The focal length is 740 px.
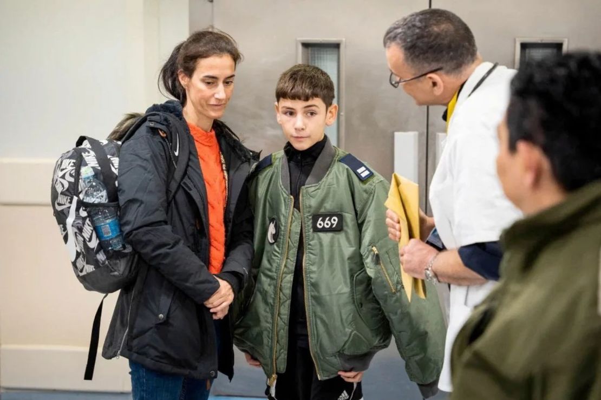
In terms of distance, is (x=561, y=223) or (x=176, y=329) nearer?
(x=561, y=223)

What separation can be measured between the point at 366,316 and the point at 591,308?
5.13 feet

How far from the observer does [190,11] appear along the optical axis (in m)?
3.46

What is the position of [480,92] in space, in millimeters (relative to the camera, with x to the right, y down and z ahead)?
(451, -268, 1854)

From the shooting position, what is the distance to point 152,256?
227 centimetres

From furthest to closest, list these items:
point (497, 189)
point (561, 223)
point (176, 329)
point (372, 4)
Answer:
1. point (372, 4)
2. point (176, 329)
3. point (497, 189)
4. point (561, 223)

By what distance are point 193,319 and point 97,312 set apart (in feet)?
1.20

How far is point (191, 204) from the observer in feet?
7.83

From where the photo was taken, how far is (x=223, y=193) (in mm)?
2529

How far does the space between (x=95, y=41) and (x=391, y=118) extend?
4.79ft

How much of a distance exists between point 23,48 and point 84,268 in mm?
1726

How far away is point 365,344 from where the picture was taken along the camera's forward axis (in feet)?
8.20

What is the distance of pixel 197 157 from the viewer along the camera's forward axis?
2.44 metres

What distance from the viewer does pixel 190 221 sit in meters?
2.38

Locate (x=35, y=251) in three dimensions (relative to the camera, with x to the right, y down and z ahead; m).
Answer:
(-1.31, 0.26, 3.66)

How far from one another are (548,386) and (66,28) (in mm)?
3115

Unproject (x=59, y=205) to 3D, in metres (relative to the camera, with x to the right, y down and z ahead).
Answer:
(-0.74, 0.02, 2.29)

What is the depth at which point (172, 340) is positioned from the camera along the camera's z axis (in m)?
2.32

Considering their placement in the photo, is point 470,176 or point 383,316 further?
point 383,316

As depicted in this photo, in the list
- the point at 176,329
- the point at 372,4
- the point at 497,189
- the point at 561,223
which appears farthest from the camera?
the point at 372,4

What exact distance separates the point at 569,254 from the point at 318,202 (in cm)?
150

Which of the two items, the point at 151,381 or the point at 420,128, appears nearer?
the point at 151,381

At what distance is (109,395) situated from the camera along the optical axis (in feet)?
12.2
